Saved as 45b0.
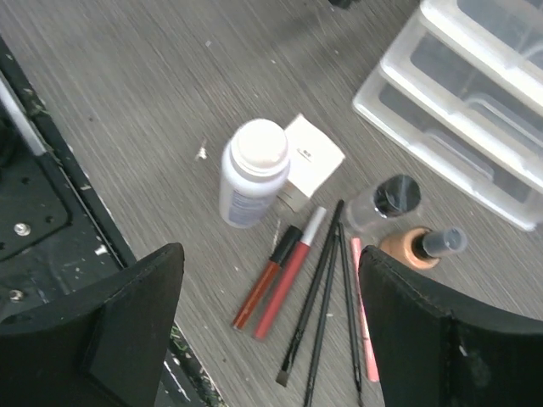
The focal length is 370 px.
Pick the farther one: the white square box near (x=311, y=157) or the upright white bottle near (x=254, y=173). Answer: The white square box is the more distant one.
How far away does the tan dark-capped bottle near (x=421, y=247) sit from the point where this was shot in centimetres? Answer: Roughly 29.5 cm.
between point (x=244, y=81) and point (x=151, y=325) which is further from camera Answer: Point (x=244, y=81) is more distant.
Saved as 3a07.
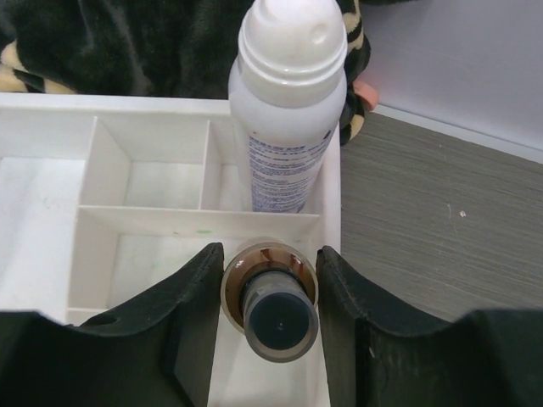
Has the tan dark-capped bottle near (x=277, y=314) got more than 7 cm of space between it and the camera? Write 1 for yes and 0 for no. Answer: 1
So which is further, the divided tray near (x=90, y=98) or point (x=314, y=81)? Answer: I'd go with the divided tray near (x=90, y=98).
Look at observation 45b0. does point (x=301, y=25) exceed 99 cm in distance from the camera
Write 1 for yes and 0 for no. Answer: 0
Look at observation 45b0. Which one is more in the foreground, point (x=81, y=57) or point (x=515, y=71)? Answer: Point (x=515, y=71) sits closer.
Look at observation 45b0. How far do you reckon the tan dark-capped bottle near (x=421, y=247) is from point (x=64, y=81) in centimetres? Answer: They're about 35.5 cm apart.
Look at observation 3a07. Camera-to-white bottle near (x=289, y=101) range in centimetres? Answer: Close to 11.6 cm.
